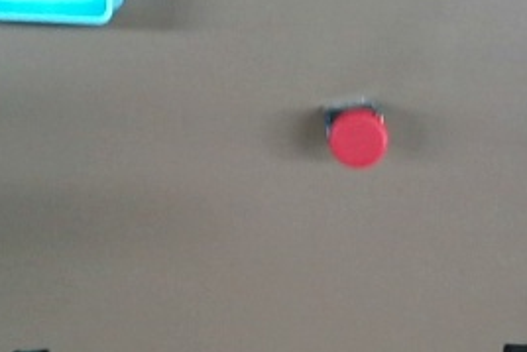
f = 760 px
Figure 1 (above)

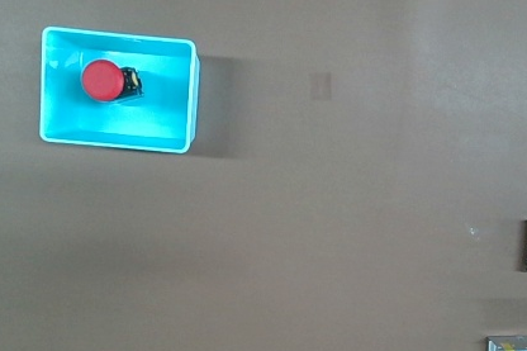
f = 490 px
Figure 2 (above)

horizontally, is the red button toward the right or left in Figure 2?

left

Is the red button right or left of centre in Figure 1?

right

